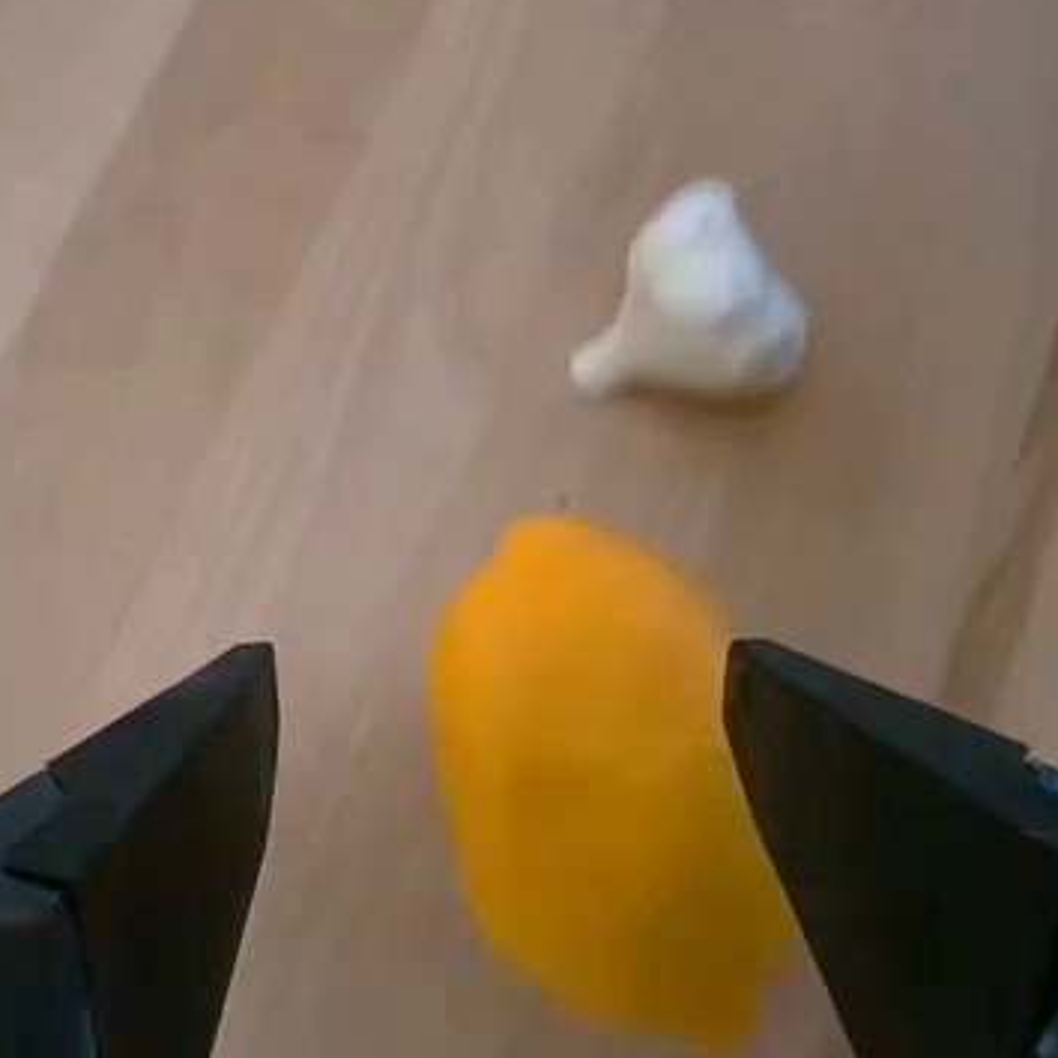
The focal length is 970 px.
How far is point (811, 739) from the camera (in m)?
0.086
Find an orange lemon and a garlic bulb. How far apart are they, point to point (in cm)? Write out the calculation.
Orange lemon: at (605, 775), depth ≈ 14.2 cm
Garlic bulb: at (697, 297), depth ≈ 15.7 cm
Difference in the image plane ≈ 7.6 cm
Depth difference = 15.7 − 14.2 = 1.5 cm
Straight-line distance = √(difference in the image plane² + depth difference²) = √(7.6² + 1.5²) = 7.7 cm
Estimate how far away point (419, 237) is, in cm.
19.4
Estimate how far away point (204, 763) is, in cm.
8.3
